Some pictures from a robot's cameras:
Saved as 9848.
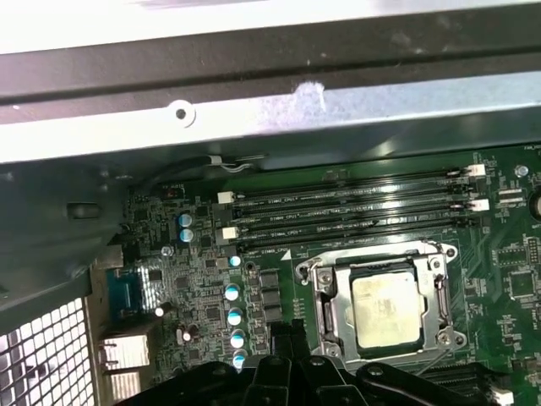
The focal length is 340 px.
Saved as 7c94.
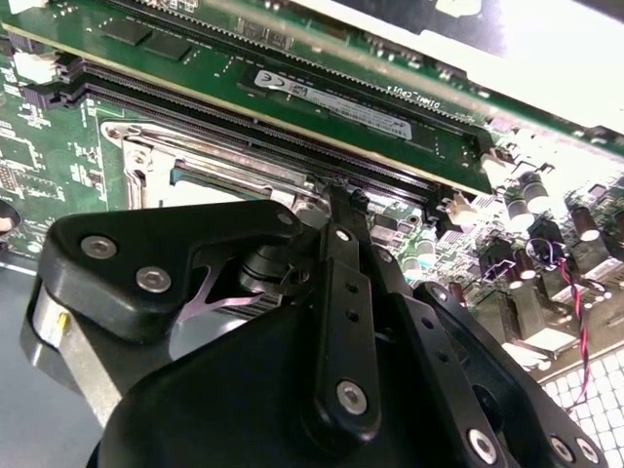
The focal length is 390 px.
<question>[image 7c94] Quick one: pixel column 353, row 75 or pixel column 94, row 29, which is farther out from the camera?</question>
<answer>Pixel column 353, row 75, I'd say.</answer>
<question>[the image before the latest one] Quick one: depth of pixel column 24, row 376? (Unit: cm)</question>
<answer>Roughly 12.4cm from the viewpoint.</answer>
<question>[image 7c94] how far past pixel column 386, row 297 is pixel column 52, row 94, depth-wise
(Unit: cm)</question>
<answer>By about 2.1cm.</answer>
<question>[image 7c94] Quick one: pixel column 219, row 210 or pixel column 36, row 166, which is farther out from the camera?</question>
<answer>Looks like pixel column 36, row 166.</answer>
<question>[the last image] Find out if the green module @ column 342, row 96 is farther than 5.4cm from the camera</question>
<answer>Yep.</answer>
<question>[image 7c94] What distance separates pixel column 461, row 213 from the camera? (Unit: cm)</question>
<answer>It's 13.4cm away.</answer>
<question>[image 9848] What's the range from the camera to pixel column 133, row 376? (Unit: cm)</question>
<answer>17.8cm.</answer>
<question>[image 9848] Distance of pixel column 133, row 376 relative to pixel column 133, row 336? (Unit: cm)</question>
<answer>About 2.2cm, straight-line.</answer>
